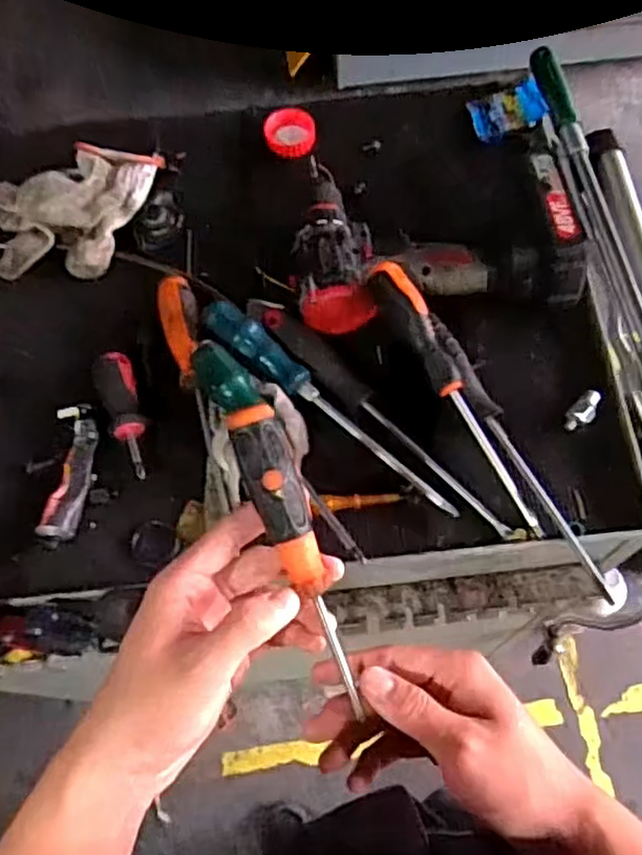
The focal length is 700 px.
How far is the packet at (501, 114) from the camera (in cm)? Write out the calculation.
Edge pixels: (472, 128), (544, 99)
Real span across the view ≈ 7.3 cm
Span in pixels = √((544 - 472)² + (128 - 99)²) = 78 px
Depth = focal length · real span / span in pixels = 700 · 7.3 / 78 = 65.5 cm
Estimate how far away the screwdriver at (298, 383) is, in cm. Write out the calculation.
Edge pixels: (202, 311), (457, 509)
Real span across the view ≈ 23.8 cm
Span in pixels = √((457 - 202)² + (509 - 311)²) = 323 px
Depth = focal length · real span / span in pixels = 700 · 23.8 / 323 = 51.6 cm
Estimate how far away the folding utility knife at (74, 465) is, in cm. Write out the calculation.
Edge pixels: (83, 404), (57, 542)
Real span across the view ≈ 10.3 cm
Span in pixels = √((83 - 57)² + (542 - 404)²) = 140 px
Depth = focal length · real span / span in pixels = 700 · 10.3 / 140 = 51.5 cm
